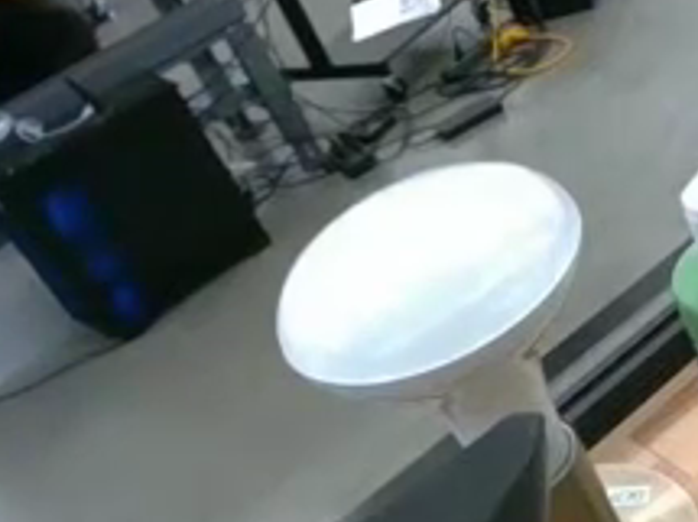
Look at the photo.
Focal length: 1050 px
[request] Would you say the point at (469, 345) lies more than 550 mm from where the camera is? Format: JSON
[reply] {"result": false}
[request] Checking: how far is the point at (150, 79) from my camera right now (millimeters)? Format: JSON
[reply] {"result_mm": 2691}
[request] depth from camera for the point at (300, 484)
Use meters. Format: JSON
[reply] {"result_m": 1.986}
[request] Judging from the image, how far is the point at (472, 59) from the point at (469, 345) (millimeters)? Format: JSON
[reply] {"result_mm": 3062}
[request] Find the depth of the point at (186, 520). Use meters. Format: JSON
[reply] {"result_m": 2.064}
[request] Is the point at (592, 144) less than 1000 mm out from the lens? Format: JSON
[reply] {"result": false}
